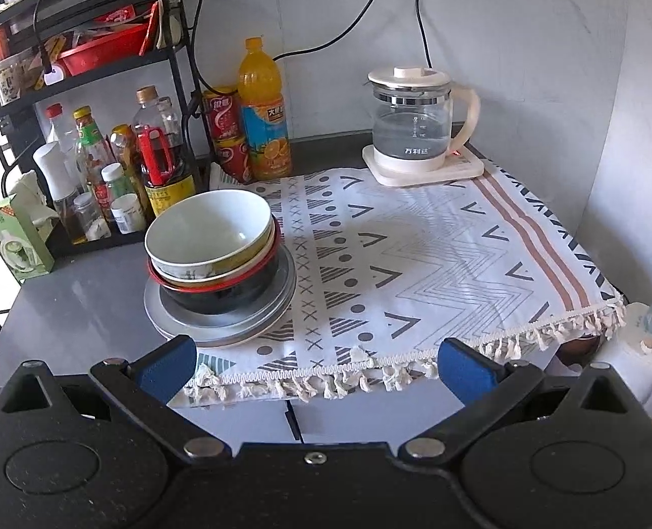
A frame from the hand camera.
i need the depth for the metal plates at pixel (224, 325)
(in centimeters)
Answer: 40.5
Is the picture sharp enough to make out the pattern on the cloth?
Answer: Yes, it's fairly clear.
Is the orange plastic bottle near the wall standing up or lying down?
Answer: The orange bottle is standing upright.
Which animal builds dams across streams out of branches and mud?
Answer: Beavers build dams out of branches and mud.
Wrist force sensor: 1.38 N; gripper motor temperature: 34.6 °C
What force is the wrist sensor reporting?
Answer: 1.38 N
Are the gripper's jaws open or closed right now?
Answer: The gripper is open, with a wide gap between its two jaws.
